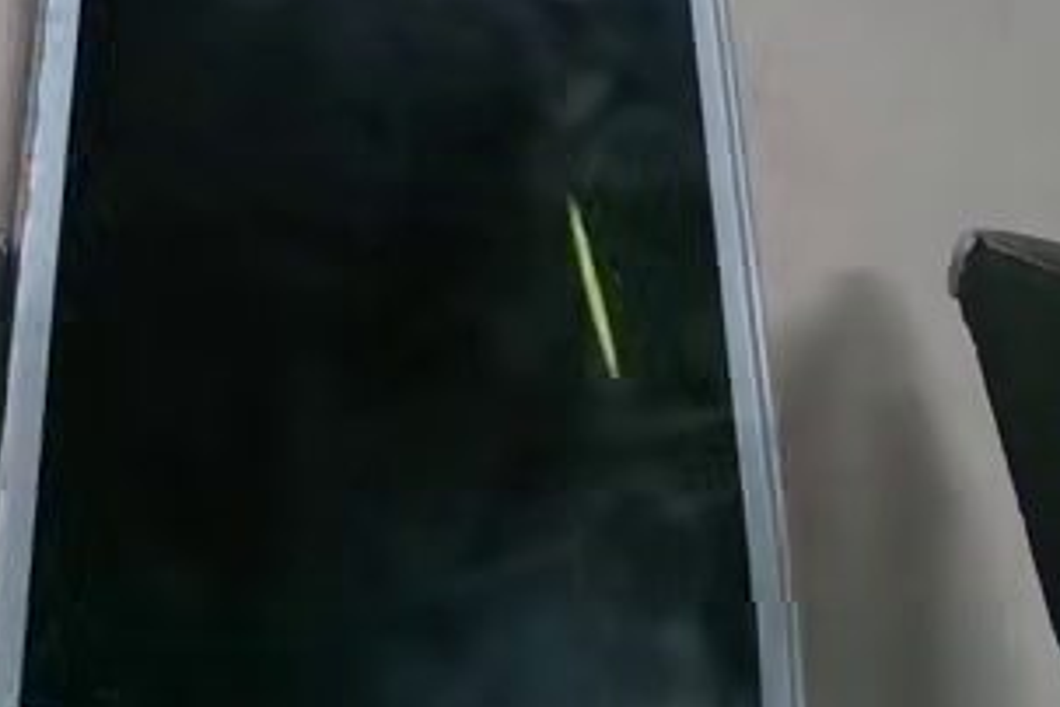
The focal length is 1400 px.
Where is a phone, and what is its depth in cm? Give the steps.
Pixel: (386, 334)
Opposite edges: (12, 295), (761, 305)
Apparent size = sqrt((761 - 12)**2 + (305 - 295)**2) = 749 px
Real size ~ 5.5 cm
Distance from the camera = focal length * real size / apparent size = 1400 * 5.5 / 749 = 10.3 cm
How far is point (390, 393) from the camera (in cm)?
9.8
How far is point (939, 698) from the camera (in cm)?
9.8
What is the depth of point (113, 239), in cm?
10.1
